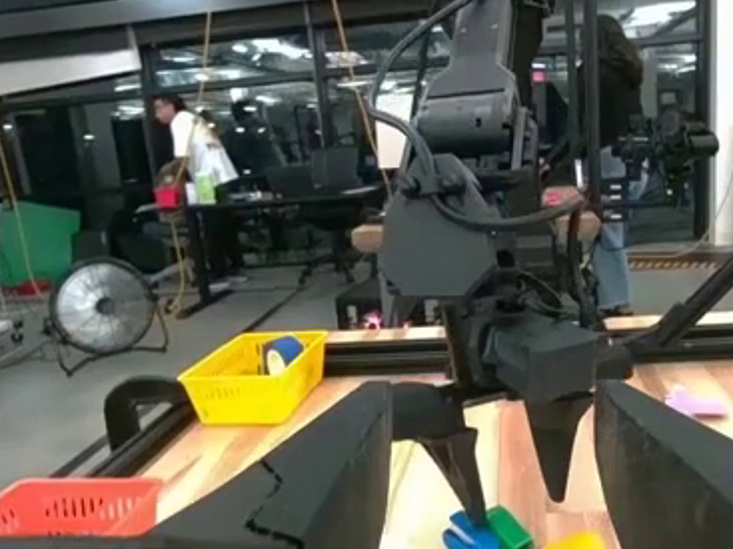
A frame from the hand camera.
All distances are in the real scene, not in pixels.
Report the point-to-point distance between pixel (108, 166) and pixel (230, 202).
Around 5.1 feet.
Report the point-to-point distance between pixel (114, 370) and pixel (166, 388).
Around 10.8 feet.
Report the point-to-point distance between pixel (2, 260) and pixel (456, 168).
Around 18.1 feet.
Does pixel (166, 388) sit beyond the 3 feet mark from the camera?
No.
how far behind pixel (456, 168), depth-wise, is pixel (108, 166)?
Pixel (108, 166) is farther by 15.9 feet.
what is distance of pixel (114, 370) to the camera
Maybe 12.3 feet.
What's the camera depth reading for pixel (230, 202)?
Roughly 13.6 feet from the viewpoint.
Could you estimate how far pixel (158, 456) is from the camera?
Its depth is about 2.0 feet.
